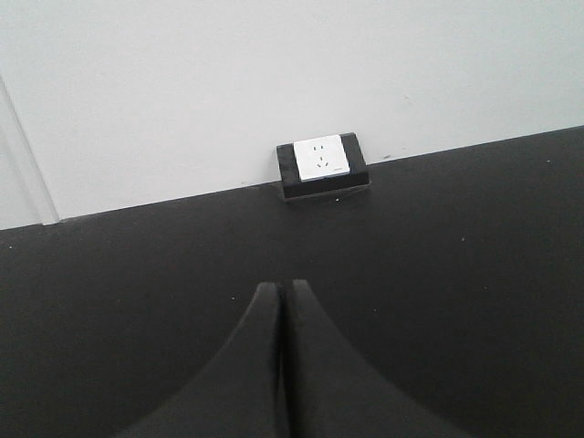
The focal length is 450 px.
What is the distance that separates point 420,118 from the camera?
2.686 feet

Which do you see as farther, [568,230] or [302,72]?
[302,72]

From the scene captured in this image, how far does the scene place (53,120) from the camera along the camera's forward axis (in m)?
0.766

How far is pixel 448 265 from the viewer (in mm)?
525

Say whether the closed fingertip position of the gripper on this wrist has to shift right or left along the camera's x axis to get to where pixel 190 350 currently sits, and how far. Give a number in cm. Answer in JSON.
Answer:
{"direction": "left", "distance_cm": 9.5}

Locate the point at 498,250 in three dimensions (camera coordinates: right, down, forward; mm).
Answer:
(257, 62, 536)

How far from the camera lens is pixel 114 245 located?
709 mm

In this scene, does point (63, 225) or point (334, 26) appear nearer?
point (334, 26)

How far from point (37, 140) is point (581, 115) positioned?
981 millimetres

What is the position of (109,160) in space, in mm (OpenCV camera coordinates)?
(-307, -67, 803)

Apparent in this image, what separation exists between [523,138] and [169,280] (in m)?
0.678

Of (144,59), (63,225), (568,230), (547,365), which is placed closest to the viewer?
(547,365)

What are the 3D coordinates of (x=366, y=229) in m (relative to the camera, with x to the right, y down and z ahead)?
(0.119, 0.044, 0.628)

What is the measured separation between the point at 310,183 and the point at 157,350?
1.243ft

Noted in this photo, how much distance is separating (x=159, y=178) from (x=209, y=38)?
26.5 cm

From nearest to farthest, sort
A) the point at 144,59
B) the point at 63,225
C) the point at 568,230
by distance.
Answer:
the point at 568,230 → the point at 144,59 → the point at 63,225

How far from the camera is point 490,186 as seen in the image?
0.683m

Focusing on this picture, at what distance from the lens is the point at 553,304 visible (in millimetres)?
443

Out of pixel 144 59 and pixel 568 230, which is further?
pixel 144 59

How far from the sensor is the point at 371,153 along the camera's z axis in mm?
841

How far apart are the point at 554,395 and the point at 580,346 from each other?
0.065 metres

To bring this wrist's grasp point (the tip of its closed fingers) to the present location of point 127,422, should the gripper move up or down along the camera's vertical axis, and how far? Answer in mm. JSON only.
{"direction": "down", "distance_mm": 168}

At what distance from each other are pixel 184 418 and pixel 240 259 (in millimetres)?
555

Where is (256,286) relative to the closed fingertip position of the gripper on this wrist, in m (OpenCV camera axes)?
(-0.030, 0.078, 0.430)

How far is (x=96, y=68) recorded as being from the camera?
73.6 centimetres

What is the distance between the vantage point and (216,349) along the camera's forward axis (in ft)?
1.519

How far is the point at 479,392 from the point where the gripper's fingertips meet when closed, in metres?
0.320
